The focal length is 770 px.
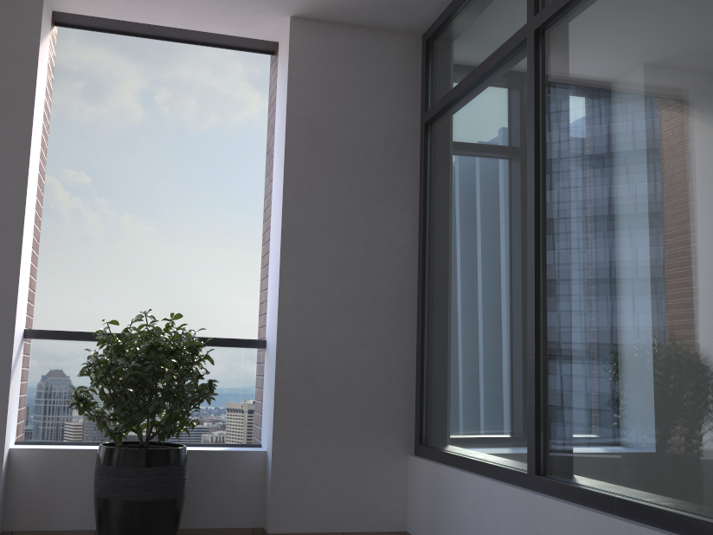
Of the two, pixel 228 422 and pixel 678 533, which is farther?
pixel 228 422

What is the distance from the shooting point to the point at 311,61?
14.1 feet

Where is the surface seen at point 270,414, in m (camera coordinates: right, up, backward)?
(-0.46, -0.78, -4.08)

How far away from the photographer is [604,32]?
9.05 feet

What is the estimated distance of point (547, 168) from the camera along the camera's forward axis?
121 inches

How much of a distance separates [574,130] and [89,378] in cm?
278

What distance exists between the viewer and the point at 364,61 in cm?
440

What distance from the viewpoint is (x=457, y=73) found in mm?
4033

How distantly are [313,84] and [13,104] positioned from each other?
5.18 feet

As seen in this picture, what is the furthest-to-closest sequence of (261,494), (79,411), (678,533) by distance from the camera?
(261,494) → (79,411) → (678,533)

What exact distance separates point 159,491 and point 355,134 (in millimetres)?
2157

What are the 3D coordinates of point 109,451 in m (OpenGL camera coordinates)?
(-1.15, -0.86, -3.52)

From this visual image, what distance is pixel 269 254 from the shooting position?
4451mm

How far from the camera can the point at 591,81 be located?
2816 millimetres

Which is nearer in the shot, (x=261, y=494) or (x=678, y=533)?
(x=678, y=533)

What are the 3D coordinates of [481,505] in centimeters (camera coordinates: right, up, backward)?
(53, -101, -328)

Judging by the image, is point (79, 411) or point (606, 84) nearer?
point (606, 84)

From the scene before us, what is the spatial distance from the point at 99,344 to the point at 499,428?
6.51ft

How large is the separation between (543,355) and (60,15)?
3.28 m

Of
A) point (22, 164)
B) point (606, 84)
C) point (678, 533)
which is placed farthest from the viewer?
point (22, 164)

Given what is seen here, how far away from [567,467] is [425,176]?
2022mm

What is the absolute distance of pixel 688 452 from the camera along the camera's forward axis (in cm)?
221

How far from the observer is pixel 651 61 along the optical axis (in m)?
2.49
